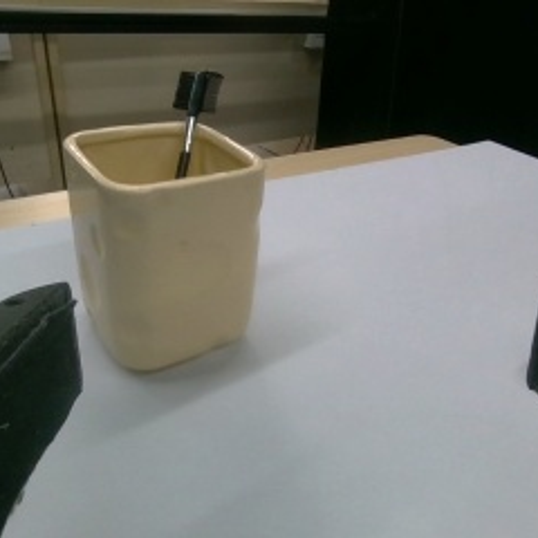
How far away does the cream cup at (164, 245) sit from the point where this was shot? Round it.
22 centimeters.

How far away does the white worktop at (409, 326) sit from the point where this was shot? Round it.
31 centimeters.

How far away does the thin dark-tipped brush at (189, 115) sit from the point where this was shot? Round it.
27 centimeters.

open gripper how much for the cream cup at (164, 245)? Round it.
10 centimeters.

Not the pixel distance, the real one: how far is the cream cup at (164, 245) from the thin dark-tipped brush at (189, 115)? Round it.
9 centimeters.

